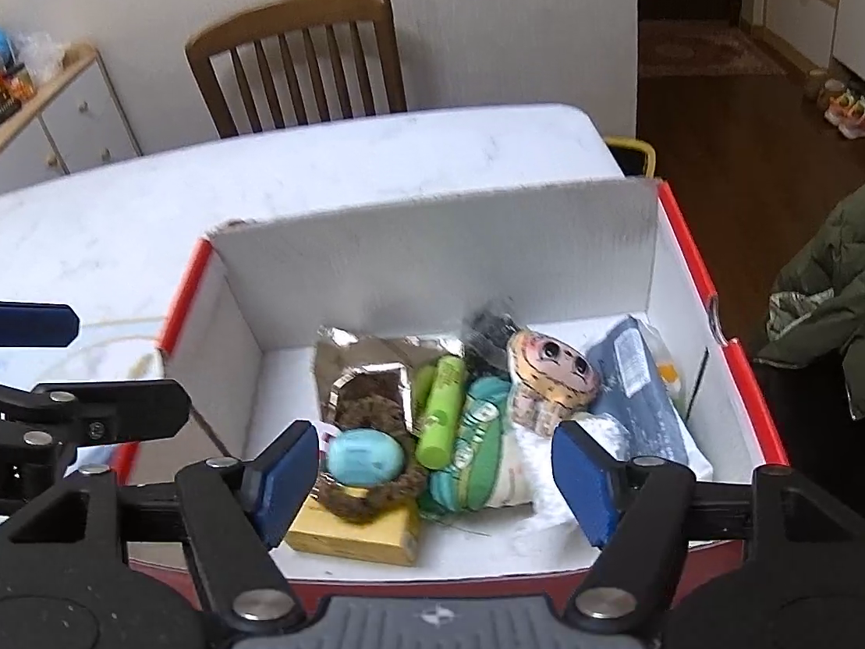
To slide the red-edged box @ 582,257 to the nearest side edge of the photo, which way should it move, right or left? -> right
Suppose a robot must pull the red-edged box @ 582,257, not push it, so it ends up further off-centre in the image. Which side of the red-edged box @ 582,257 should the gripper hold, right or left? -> right
